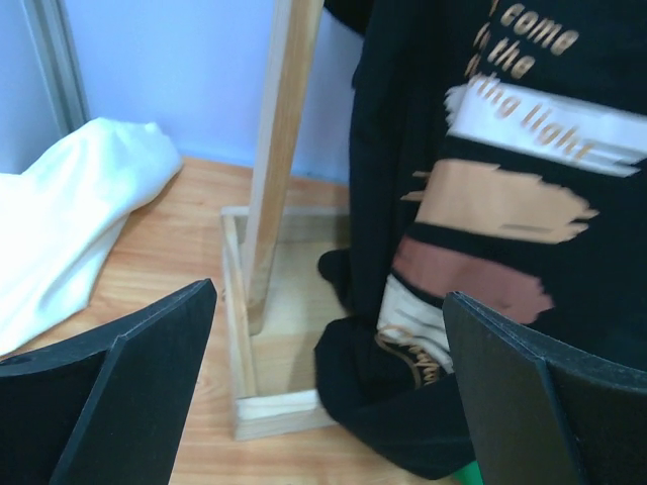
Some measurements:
What's the depth of the black t-shirt at pixel [505, 152] in this frame?
Options: 147 mm | 238 mm | 623 mm | 385 mm
=> 238 mm
Quick check: how far is point [417, 117] from point [125, 379]?
Options: 312 mm | 77 mm | 155 mm | 627 mm
=> 312 mm
How much farther away does the white cloth at pixel [72, 212] sit than the rack post at pixel [278, 152]?
Options: 154 mm | 99 mm | 64 mm | 41 mm
=> 154 mm
Find the depth of point [48, 157].
Options: 263 mm | 437 mm
=> 437 mm
